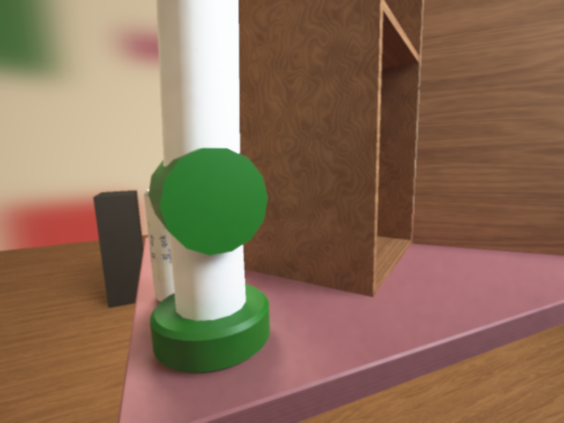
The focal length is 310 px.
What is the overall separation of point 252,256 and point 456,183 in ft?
1.201

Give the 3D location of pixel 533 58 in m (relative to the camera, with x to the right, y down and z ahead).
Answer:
(0.373, -0.227, 0.455)

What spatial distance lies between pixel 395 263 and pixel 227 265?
299 millimetres

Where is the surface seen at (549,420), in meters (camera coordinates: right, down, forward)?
(1.094, 0.856, 1.254)

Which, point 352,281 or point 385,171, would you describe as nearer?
point 352,281

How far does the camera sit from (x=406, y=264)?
0.467 metres

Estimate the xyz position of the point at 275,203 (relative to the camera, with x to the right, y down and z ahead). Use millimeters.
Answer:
(-9, -11, 417)

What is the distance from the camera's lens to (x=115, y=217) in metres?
2.248

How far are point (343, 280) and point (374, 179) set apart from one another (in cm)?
13.1

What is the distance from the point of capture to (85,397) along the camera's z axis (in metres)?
1.448

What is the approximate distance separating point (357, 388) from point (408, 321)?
98 mm

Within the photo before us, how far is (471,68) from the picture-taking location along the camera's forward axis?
487 mm

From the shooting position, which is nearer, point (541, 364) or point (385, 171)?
point (385, 171)

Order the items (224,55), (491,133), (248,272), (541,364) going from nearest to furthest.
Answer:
(224,55)
(248,272)
(491,133)
(541,364)

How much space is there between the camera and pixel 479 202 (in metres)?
0.514

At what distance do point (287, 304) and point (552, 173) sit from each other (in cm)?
45.4

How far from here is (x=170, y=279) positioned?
352 mm

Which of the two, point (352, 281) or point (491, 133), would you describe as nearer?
point (352, 281)

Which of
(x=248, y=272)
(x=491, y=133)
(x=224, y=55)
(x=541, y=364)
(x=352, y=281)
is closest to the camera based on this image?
(x=224, y=55)

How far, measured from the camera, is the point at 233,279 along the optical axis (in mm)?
264

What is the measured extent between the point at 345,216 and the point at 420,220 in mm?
258

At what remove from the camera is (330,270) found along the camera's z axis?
388 millimetres

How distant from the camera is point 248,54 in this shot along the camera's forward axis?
40.1 cm
